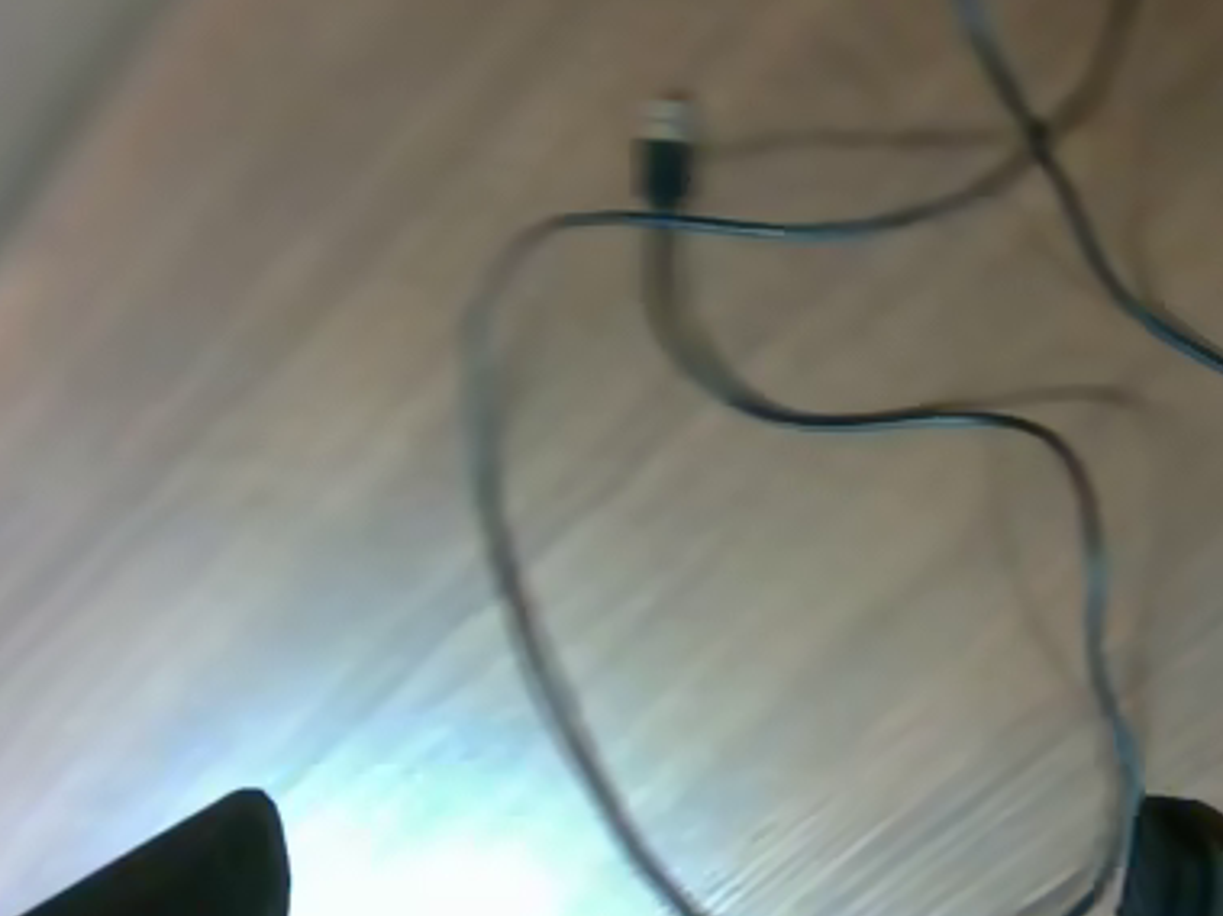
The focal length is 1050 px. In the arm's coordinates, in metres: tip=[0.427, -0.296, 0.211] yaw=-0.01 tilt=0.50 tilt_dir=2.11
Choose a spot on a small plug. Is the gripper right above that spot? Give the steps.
Small plug: at (666, 149)
Going straight down, the gripper lands at: (928, 580)
Gap right in the picture ≈ -0.081 m
Gap up in the picture ≈ 0.131 m
Picture right, in the arm's axes = (cos(yaw), sin(yaw)) = (cos(-0.01), sin(-0.01)) = (1.000, -0.010)
Picture up, in the arm's axes = (-sin(yaw), cos(yaw)) = (0.010, 1.000)
Move = gap right × picture right + gap up × picture up = -0.081 × (1.000, -0.010) + 0.131 × (0.010, 1.000) = (-0.080, 0.132) m
New position = tip + move = (0.427, -0.296) + (-0.080, 0.132) = (0.347, -0.164) m
Distance to move = √((-0.080)² + 0.132²) = 0.154 m
Lined up (within 0.02 m)? 0.154 ≥ 0.02, so no
